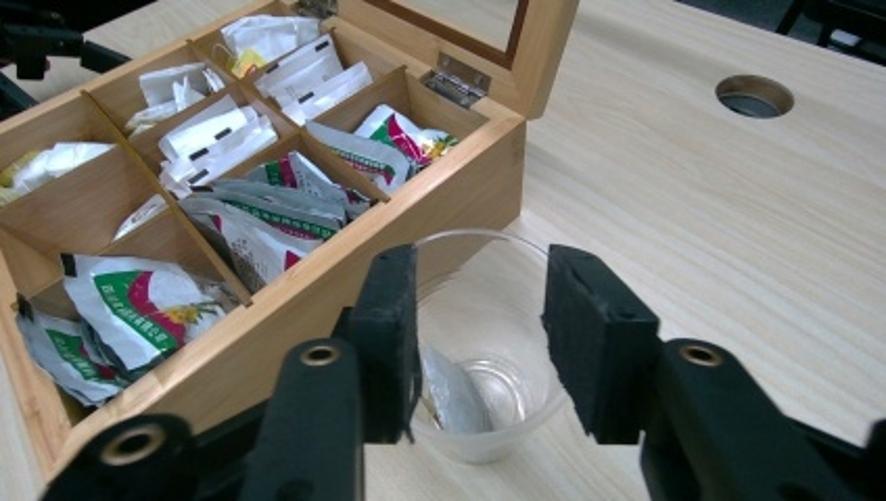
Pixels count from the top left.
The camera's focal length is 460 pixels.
**What's the grasp width for the small hinge located at (454, 80)?**
2.1 centimetres

**Give me the range from the camera to the small hinge located at (454, 80).**
24.3 centimetres

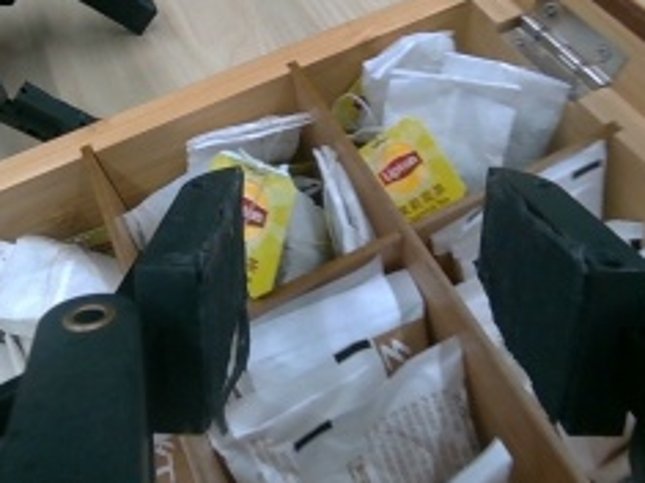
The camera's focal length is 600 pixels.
**Give me the range from the camera to the yellow Lipton tea bag located at (413, 166).**
18.4 centimetres

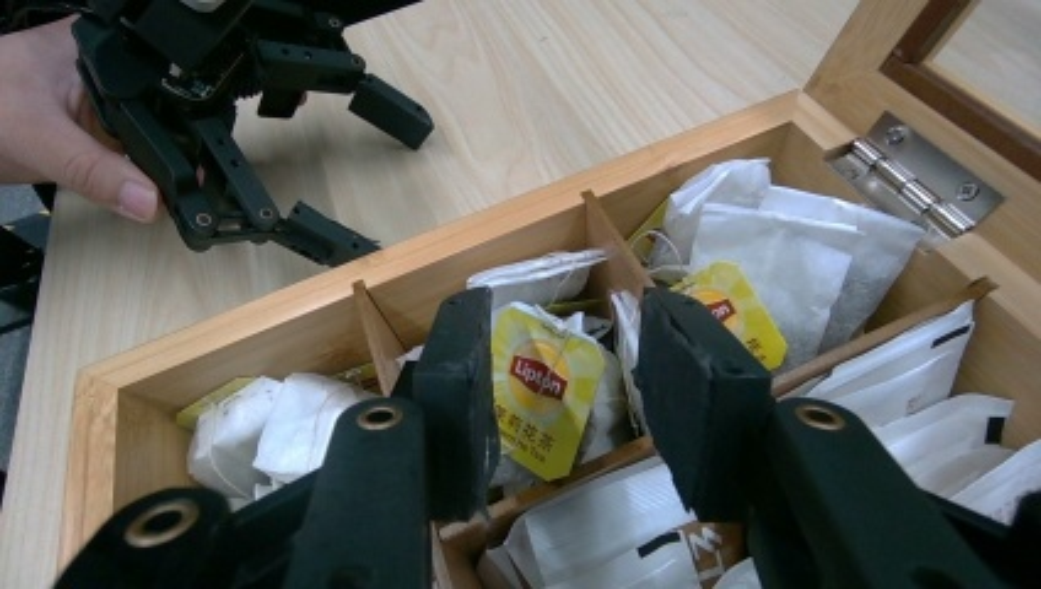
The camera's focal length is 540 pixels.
**Give me the range from the camera to the yellow Lipton tea bag located at (548, 359).**
11.2 centimetres

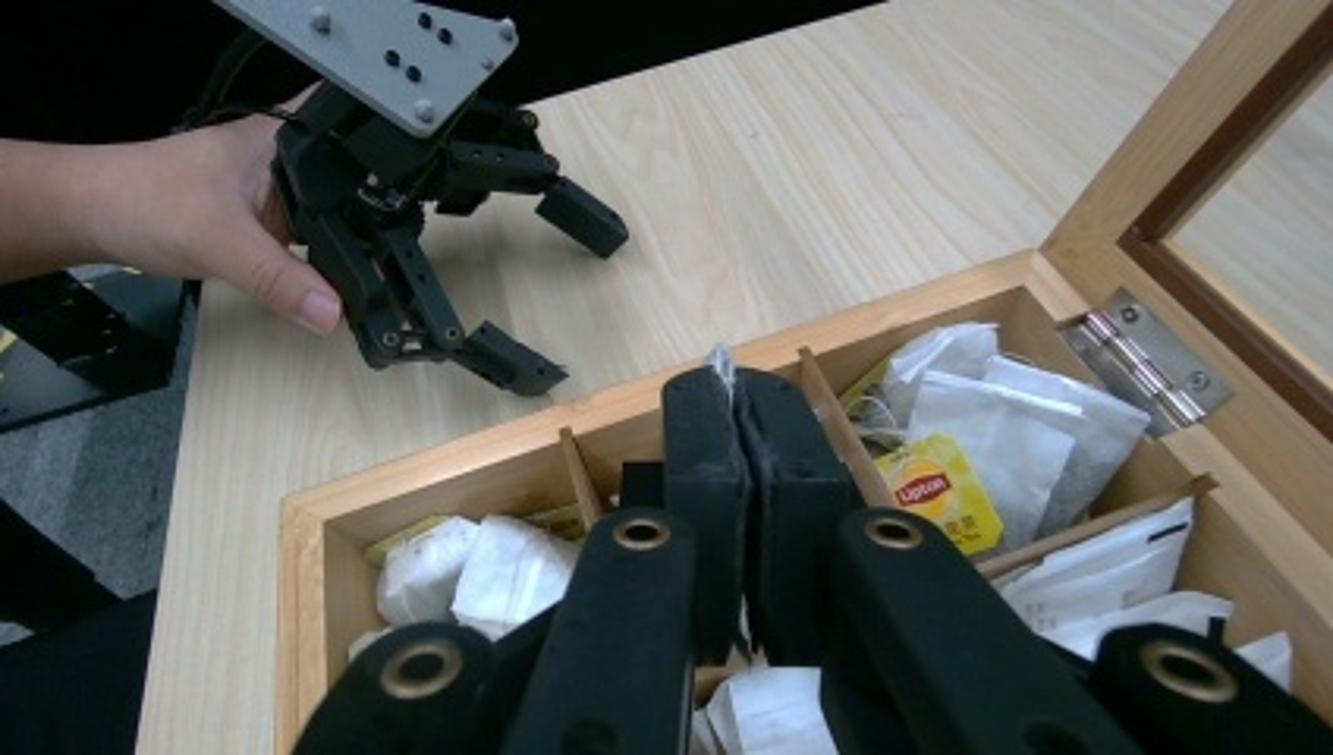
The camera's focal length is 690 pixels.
**Give me the range from the camera to the yellow Lipton tea bag located at (929, 473).**
17.8 centimetres

